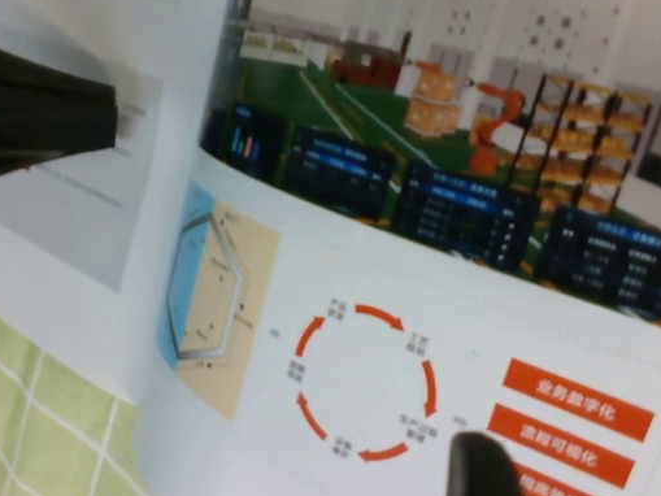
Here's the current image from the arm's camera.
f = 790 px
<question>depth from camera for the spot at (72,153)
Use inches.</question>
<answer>11.6 in</answer>
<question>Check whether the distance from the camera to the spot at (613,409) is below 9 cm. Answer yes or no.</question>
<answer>no</answer>
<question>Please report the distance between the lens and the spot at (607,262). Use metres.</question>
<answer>0.167 m</answer>
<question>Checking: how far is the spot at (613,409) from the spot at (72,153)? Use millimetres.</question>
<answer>214 mm</answer>
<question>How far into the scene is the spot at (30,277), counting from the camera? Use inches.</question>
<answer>13.4 in</answer>
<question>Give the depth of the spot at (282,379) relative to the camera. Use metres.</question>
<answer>0.211 m</answer>
